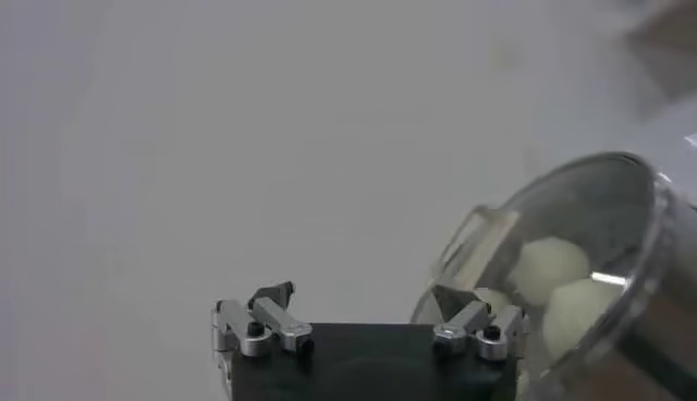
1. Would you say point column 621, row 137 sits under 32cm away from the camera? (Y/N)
N
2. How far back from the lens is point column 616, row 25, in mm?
~699mm
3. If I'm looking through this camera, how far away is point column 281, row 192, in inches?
~26.7in
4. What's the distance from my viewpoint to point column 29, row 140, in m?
~0.651m
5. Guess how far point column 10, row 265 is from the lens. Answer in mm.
~642mm
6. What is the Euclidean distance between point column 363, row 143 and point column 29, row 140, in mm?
~614mm
